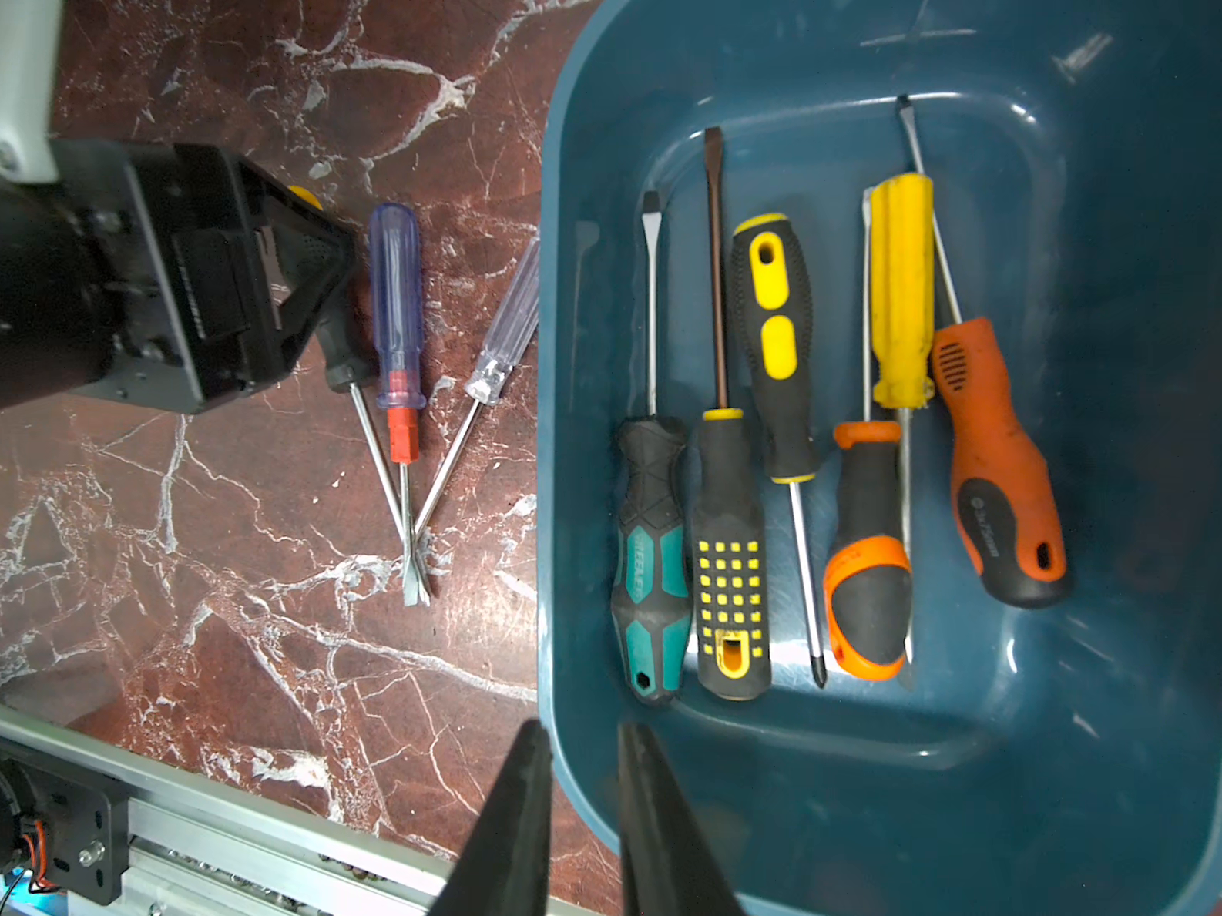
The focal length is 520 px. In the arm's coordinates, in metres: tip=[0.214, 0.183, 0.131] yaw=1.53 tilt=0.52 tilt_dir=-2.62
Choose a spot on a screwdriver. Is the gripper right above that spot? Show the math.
Screwdriver: at (727, 525)
Going straight down, the gripper lands at: (657, 601)
Error right in the image ≈ 0.024 m
Error up in the image ≈ 0.026 m
Image right, in the arm's axes = (cos(yaw), sin(yaw)) = (cos(1.53), sin(1.53)) = (0.041, 0.999)
Image up, in the arm's axes = (-sin(yaw), cos(yaw)) = (-0.999, 0.041)
Move = error right × image right + error up × image up = 0.024 × (0.041, 0.999) + 0.026 × (-0.999, 0.041) = (-0.025, 0.025) m
New position = tip + move = (0.214, 0.183) + (-0.025, 0.025) = (0.189, 0.208) m
Length of the move = √((-0.025)² + 0.025²) = 0.035 m
Lined up (within 0.02 m)? 0.035 ≥ 0.02, so no
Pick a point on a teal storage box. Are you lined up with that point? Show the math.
Teal storage box: at (1041, 784)
Going straight down, the gripper lands at: (657, 601)
Error right in the image ≈ 0.116 m
Error up in the image ≈ -0.043 m
Image right, in the arm's axes = (cos(yaw), sin(yaw)) = (cos(1.53), sin(1.53)) = (0.041, 0.999)
Image up, in the arm's axes = (-sin(yaw), cos(yaw)) = (-0.999, 0.041)
Move = error right × image right + error up × image up = 0.116 × (0.041, 0.999) + (-0.043) × (-0.999, 0.041) = (0.048, 0.114) m
New position = tip + move = (0.214, 0.183) + (0.048, 0.114) = (0.262, 0.297) m
Length of the move = √(0.048² + 0.114²) = 0.124 m
Lined up (within 0.02 m)? 0.124 ≥ 0.02, so no
